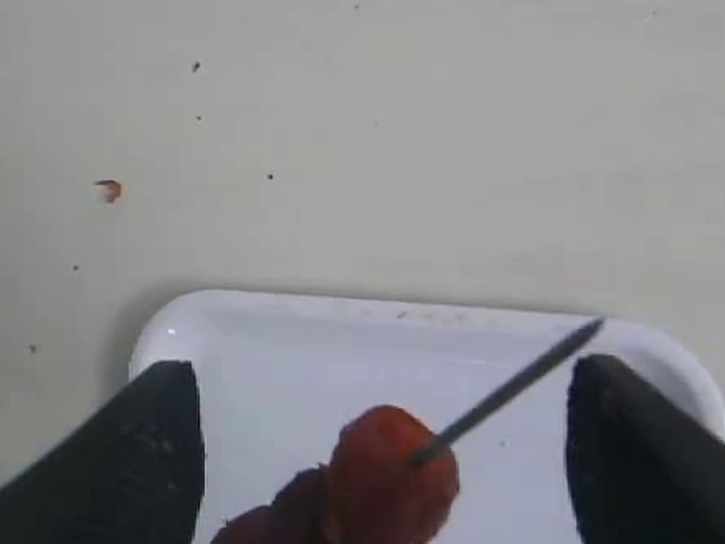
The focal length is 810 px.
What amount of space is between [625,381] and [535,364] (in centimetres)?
14.9

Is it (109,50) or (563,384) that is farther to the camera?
(109,50)

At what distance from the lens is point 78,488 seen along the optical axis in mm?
85

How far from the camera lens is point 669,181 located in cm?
24.3

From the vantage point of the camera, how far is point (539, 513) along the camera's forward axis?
25.4 centimetres

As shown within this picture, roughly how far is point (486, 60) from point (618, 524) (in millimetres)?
190

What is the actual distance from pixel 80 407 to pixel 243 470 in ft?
0.239

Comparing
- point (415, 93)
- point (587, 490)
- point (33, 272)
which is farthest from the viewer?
point (33, 272)

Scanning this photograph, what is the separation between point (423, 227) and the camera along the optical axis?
27.0 centimetres

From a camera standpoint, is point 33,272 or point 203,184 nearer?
point 203,184

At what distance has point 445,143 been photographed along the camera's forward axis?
26.8 centimetres

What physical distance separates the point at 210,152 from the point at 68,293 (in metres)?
0.080

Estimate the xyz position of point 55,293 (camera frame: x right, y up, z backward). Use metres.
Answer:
(-0.119, -0.008, -0.323)

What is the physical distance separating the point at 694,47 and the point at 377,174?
0.108 m

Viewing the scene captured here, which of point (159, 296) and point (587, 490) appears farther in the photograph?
point (159, 296)

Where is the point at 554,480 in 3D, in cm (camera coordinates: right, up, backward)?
(5.8, -6.2, -25.2)

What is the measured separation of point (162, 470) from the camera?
0.104 metres

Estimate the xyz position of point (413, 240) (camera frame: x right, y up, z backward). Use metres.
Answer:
(0.017, 0.010, -0.271)

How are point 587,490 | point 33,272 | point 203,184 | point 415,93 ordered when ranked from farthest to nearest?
point 33,272 > point 203,184 > point 415,93 > point 587,490

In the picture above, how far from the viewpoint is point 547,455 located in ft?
0.830

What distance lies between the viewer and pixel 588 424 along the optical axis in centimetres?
11.0

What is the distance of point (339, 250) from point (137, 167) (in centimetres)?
9.0

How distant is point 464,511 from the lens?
26.2 cm
